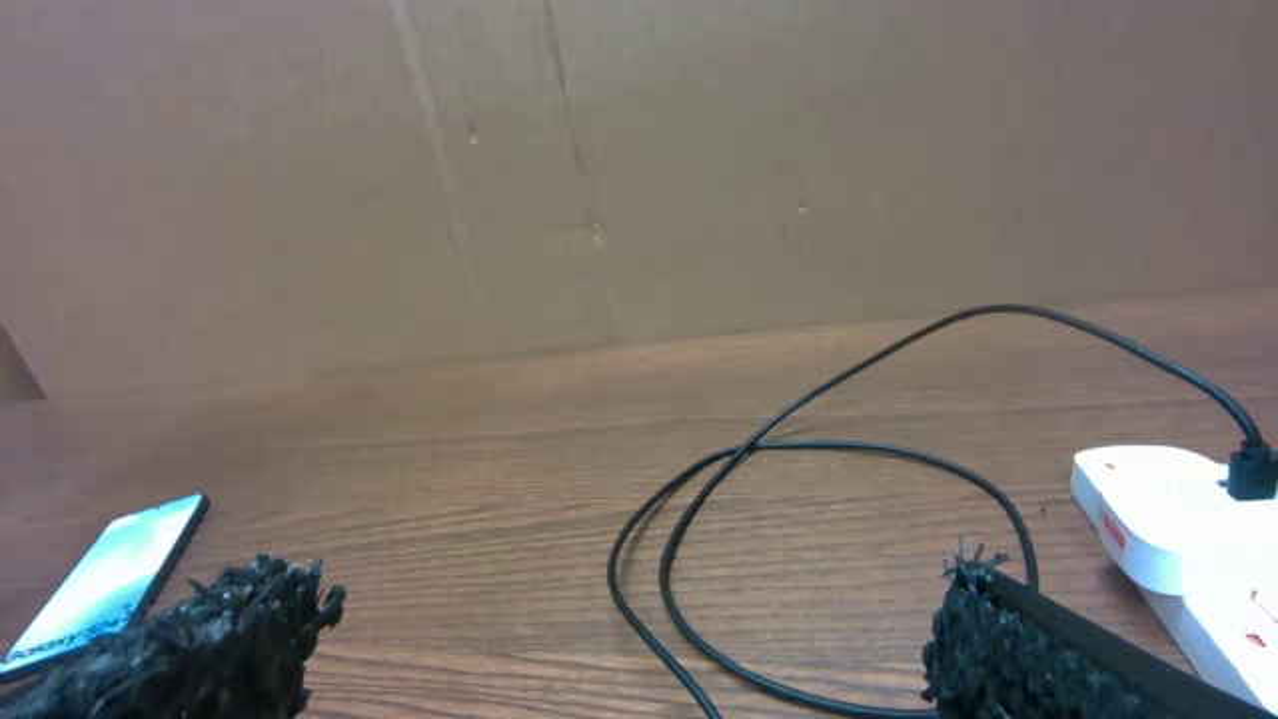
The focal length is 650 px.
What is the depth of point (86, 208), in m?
0.73
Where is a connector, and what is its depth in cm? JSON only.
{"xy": [1253, 462], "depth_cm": 24.9}
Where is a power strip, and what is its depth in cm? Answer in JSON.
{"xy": [1187, 538], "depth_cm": 25.6}
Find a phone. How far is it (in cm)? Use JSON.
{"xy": [104, 598], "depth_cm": 42.4}
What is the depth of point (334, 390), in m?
0.71
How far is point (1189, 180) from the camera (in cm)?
50.6
